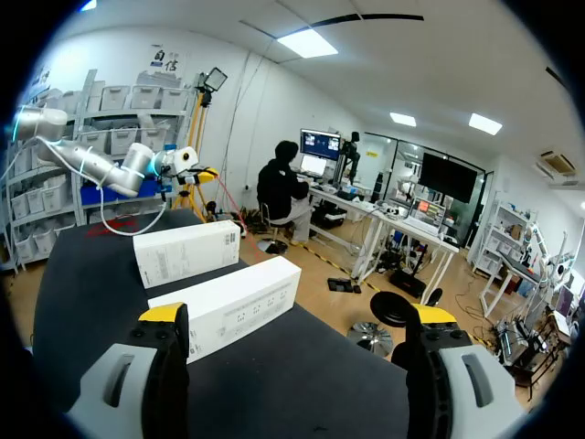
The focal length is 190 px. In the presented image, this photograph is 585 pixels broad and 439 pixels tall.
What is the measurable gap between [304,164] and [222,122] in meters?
1.31

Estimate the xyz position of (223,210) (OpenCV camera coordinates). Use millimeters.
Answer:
(-1153, -202, 2843)

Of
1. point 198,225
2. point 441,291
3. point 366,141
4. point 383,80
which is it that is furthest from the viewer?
point 366,141

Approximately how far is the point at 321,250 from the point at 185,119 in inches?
85.91

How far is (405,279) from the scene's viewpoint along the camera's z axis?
75.37 inches

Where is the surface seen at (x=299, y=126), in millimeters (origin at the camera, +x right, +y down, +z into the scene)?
(31, -1883, 3412)

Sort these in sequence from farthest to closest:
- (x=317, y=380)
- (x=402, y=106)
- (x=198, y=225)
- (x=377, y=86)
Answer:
(x=402, y=106) > (x=377, y=86) > (x=198, y=225) > (x=317, y=380)

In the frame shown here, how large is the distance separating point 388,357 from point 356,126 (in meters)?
5.71

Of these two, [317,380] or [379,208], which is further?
[379,208]

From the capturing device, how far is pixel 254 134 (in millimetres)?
2752

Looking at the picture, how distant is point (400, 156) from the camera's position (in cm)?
519.4

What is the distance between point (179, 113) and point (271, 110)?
1785 millimetres

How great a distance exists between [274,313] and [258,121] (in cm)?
299.7

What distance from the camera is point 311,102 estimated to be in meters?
3.38

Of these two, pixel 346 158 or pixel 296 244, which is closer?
pixel 296 244

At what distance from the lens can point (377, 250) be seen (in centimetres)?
254.9

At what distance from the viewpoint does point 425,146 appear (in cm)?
466.8

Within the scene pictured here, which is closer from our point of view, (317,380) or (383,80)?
(317,380)

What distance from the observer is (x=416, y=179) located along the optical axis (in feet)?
7.99

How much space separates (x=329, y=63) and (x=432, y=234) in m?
2.73

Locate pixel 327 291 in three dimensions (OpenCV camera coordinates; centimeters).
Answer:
(27.5, 61.9, 168.4)

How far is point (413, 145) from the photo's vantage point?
16.074 ft

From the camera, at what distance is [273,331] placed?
33.7 cm
